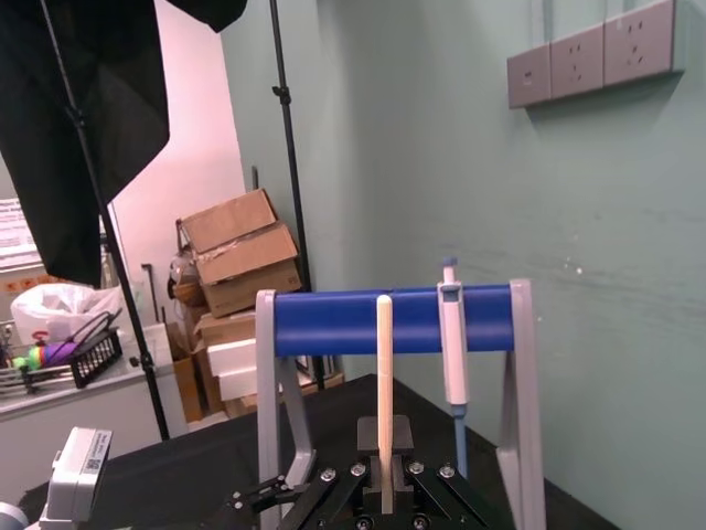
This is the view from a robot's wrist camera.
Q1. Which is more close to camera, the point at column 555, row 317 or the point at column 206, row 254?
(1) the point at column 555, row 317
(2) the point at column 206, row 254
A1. 1

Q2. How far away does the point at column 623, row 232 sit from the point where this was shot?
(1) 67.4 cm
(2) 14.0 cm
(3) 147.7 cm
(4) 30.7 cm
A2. 1

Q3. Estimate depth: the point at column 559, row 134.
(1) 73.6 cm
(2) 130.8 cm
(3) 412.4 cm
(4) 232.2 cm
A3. 1

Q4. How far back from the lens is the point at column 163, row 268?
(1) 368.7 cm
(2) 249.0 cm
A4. 2

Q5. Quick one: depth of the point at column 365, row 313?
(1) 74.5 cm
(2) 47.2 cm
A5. 2

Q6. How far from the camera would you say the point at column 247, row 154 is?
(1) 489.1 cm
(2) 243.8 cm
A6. 2

